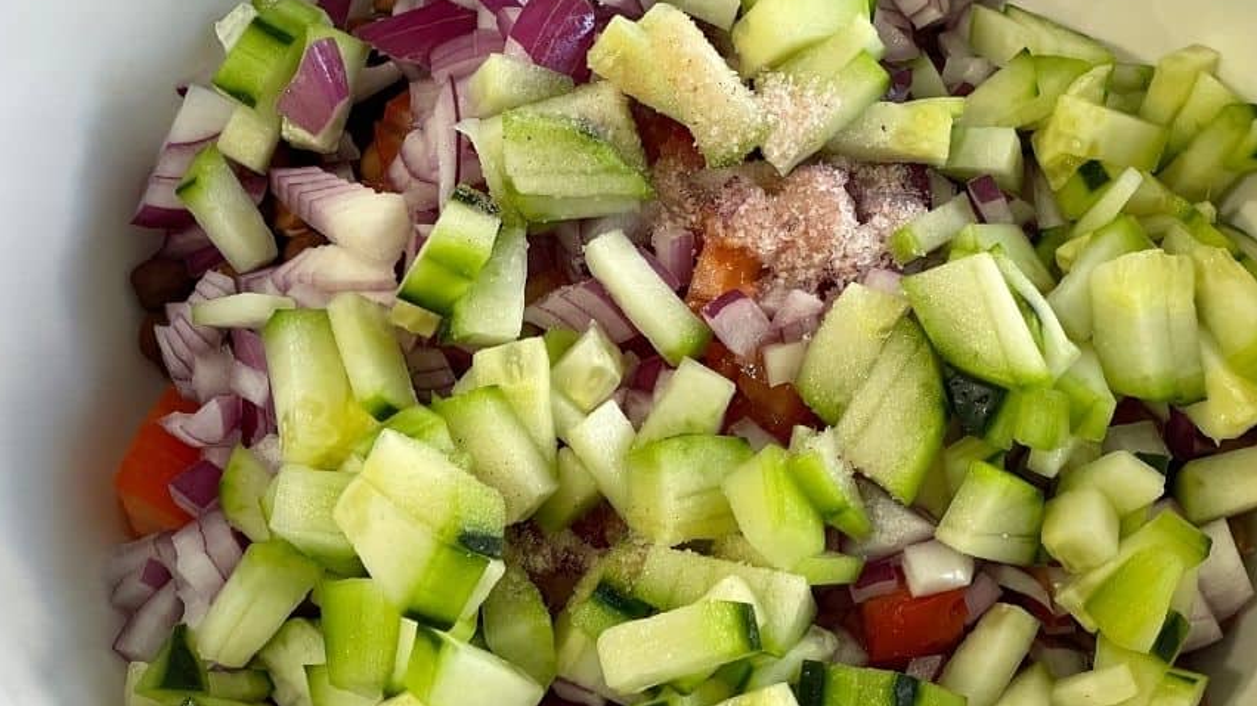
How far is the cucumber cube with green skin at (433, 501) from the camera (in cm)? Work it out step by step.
Edge pixels: (371, 447), (504, 536)
Real span ≈ 2.2 cm
Apparent span = √((504 - 371)² + (536 - 447)²) = 160 px
Focal length ≈ 1740 px
Distance = focal length × real span / apparent span = 1740 × 2.2 / 160 = 23.9 cm
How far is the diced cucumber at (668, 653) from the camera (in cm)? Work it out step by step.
Edge pixels: (601, 671), (757, 624)
Real span ≈ 2.2 cm
Apparent span = √((757 - 601)² + (671 - 624)²) = 163 px
Distance = focal length × real span / apparent span = 1740 × 2.2 / 163 = 23.5 cm
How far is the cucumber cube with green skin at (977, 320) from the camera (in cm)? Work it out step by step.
Edge pixels: (946, 262), (1011, 389)
Real span ≈ 2.1 cm
Apparent span = √((1011 - 946)² + (389 - 262)²) = 143 px
Distance = focal length × real span / apparent span = 1740 × 2.1 / 143 = 25.6 cm
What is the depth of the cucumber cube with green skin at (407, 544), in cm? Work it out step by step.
Edge pixels: (335, 507), (486, 596)
Real span ≈ 2.4 cm
Apparent span = √((486 - 335)² + (596 - 507)²) = 175 px
Distance = focal length × real span / apparent span = 1740 × 2.4 / 175 = 23.9 cm
